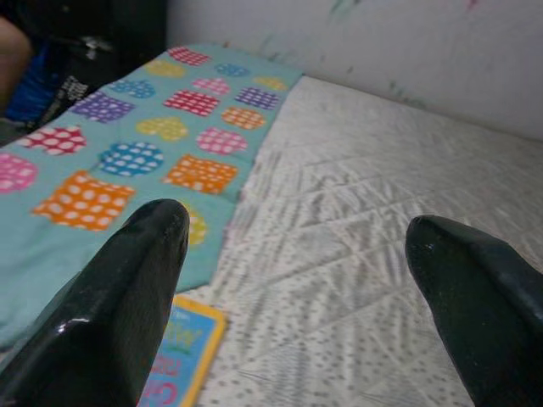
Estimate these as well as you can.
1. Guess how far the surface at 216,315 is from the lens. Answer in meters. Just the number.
0.469
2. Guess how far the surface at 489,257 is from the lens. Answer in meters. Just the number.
0.072
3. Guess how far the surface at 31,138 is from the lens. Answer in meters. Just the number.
0.707
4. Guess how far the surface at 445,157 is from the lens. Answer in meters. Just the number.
1.063
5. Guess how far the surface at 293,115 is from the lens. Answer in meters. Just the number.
1.062
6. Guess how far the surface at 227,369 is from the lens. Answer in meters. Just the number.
0.425
